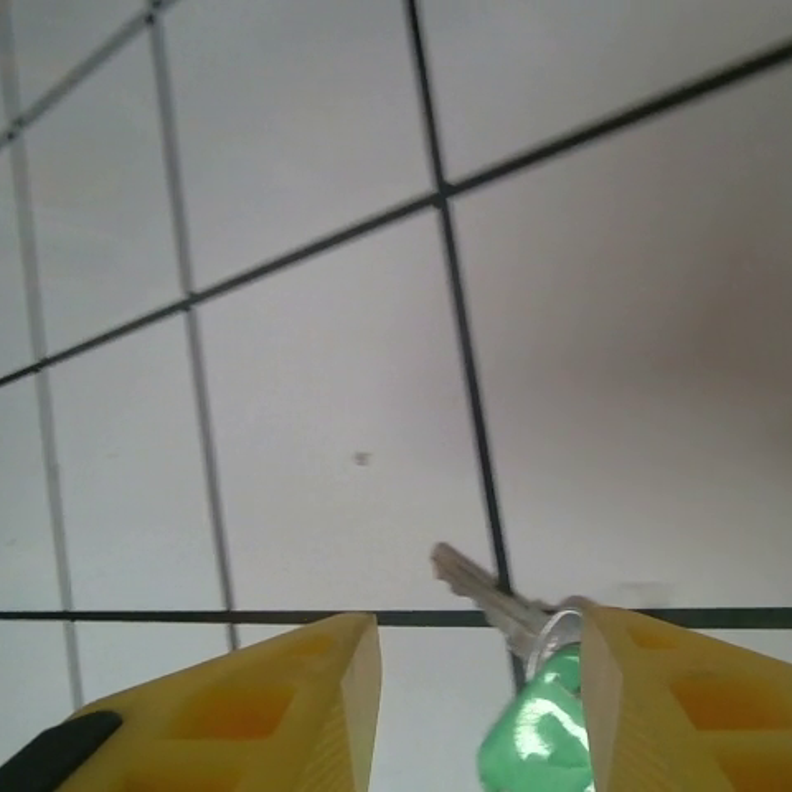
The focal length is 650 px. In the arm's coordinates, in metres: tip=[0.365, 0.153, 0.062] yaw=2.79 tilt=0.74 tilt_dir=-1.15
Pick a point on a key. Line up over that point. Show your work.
Key: pixel (532, 736)
Where the gripper would land: (607, 574)
Gap right in the image ≈ -0.018 m
Gap up in the image ≈ -0.038 m
Image right, in the arm's axes = (cos(yaw), sin(yaw)) = (cos(2.79), sin(2.79)) = (-0.939, 0.344)
Image up, in the arm's axes = (-sin(yaw), cos(yaw)) = (-0.344, -0.939)
Move = gap right · image right + gap up · image up = -0.018 · (-0.939, 0.344) + (-0.038) · (-0.344, -0.939) = (0.030, 0.029) m
Target = tip + move = (0.365, 0.153) + (0.030, 0.029) = (0.395, 0.182) m
Distance to move = √(0.030² + 0.029²) = 0.042 m
Lined up before the move (within 0.02 m)? 0.042 ≥ 0.02, so no
